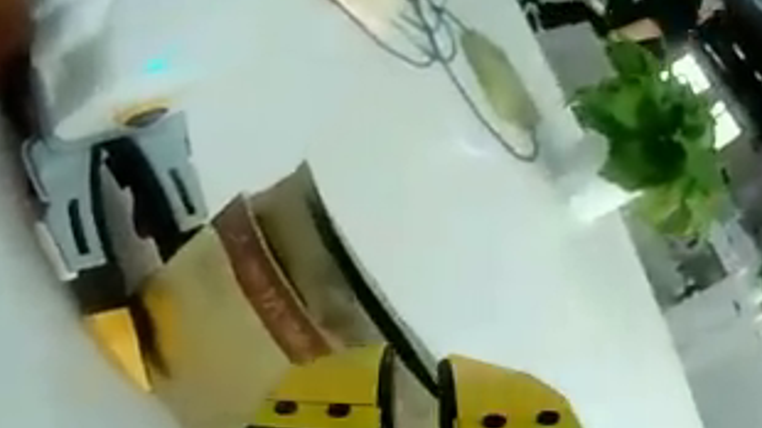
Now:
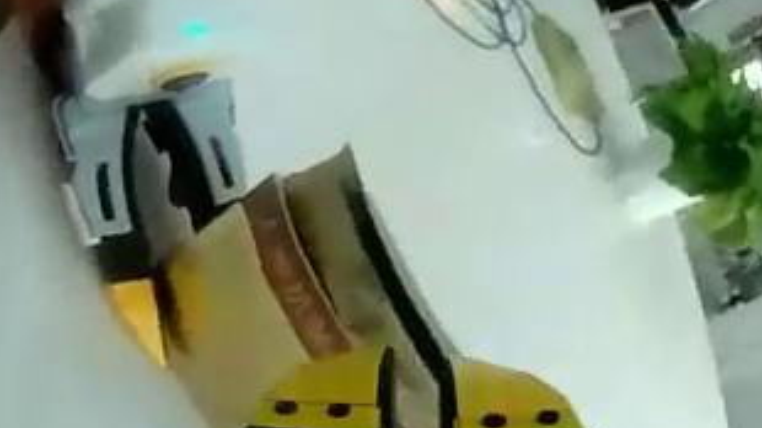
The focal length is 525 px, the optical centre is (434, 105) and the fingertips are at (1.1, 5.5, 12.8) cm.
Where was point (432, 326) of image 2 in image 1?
[405, 331]
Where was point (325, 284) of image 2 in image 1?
[297, 288]
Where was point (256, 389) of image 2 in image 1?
[253, 392]
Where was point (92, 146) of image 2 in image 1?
[62, 184]
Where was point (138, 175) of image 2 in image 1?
[107, 210]
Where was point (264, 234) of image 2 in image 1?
[237, 249]
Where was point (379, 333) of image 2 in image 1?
[350, 328]
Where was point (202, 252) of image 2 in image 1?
[174, 277]
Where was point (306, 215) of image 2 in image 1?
[273, 228]
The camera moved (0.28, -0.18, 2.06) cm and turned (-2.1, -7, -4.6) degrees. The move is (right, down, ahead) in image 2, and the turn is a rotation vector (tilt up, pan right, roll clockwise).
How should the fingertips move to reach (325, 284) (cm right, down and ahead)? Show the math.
Same point in image 1: (297, 288)
Lens distortion: too large to triangulate
Estimated depth: about 14.5 cm
Right of the camera: about -3.2 cm
Down from the camera: about 5.2 cm
Offset = (right, down, depth) - fingertips = (-3.2, 5.2, 14.5) - (1.1, 5.5, 12.8) = (-4.3, -0.3, 1.7) cm
Between the fingers? no
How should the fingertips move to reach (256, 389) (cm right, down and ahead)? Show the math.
Same point in image 1: (253, 392)
Lens distortion: too large to triangulate
Estimated depth: about 17.9 cm
Right of the camera: about -7.1 cm
Down from the camera: about 11.4 cm
Offset = (right, down, depth) - fingertips = (-7.1, 11.4, 17.9) - (1.1, 5.5, 12.8) = (-8.2, 5.9, 5.1) cm
Between the fingers? no
